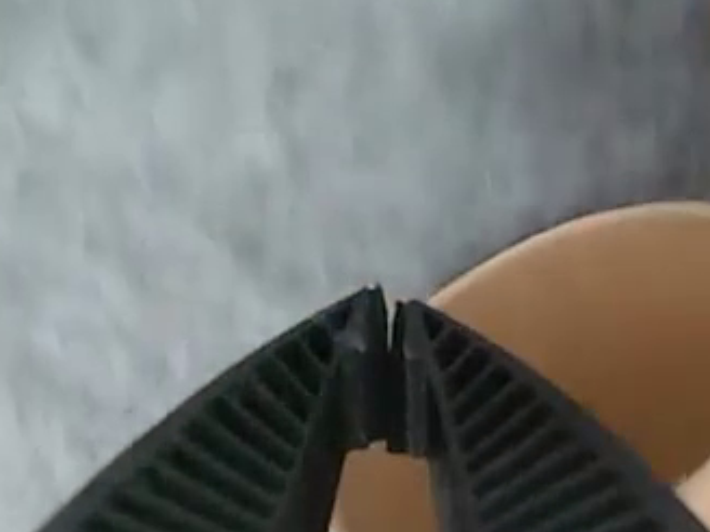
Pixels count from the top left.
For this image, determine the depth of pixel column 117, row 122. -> It's roughly 172 millimetres from the lens.
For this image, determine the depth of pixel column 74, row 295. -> It's roughly 181 millimetres from the lens.
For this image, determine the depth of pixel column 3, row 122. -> It's roughly 173 millimetres from the lens.
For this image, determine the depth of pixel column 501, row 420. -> It's roughly 109 millimetres from the lens.
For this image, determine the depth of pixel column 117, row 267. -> It's roughly 179 millimetres from the lens.
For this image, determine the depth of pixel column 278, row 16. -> It's roughly 165 millimetres from the lens.
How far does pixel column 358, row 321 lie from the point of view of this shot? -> Looks like 125 millimetres.
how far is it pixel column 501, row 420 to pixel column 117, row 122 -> Close to 95 millimetres.
